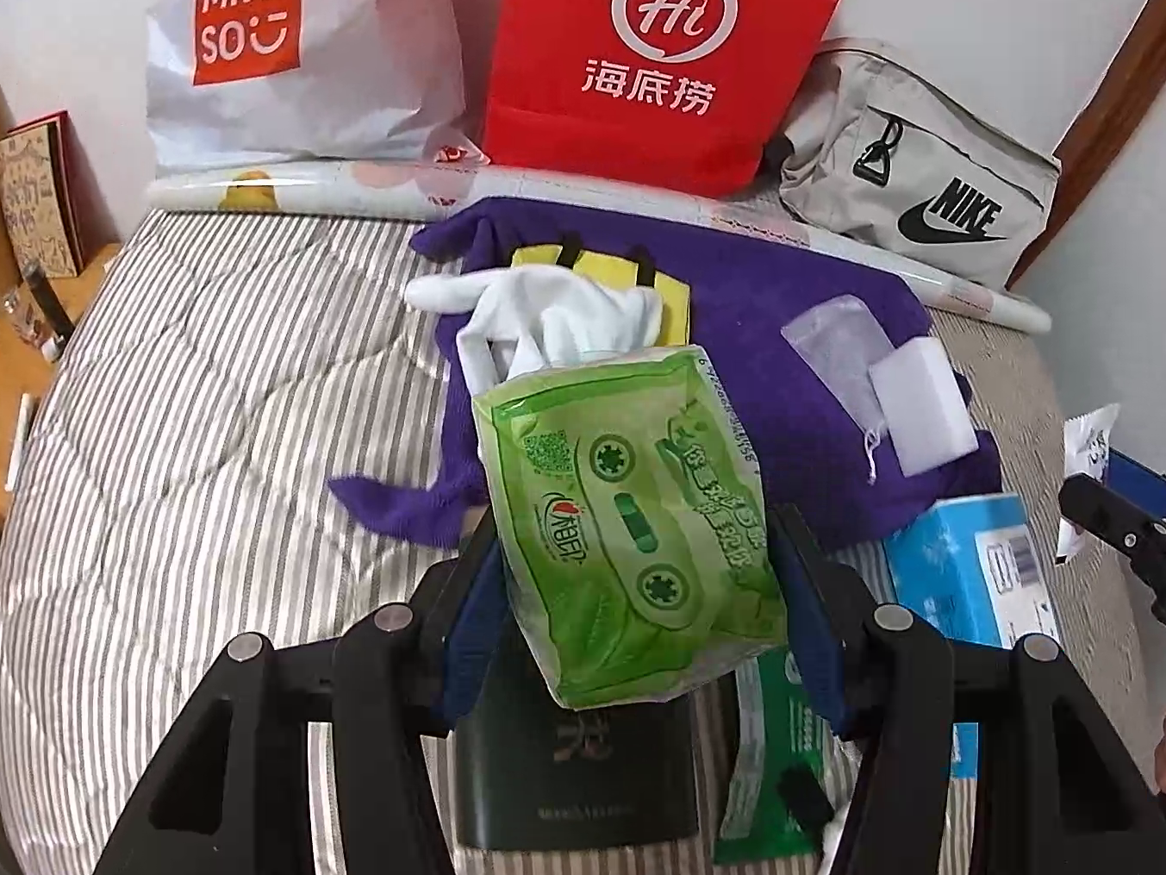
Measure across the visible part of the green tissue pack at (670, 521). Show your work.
Physical size ≈ 5.3 cm
Edge pixels: (505, 555), (763, 502)
Apparent size = √((763 - 505)² + (555 - 502)²) = 263 px
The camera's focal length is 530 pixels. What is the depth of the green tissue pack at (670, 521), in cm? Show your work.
Distance from the camera = focal length · physical size / apparent size = 530 · 5.3 / 263 = 10.7 cm
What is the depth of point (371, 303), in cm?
28.0
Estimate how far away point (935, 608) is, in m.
0.233
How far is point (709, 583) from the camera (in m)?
0.099
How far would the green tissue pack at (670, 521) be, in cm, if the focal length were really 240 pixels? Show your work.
Distance from the camera = focal length · physical size / apparent size = 240 · 5.3 / 263 = 4.8 cm
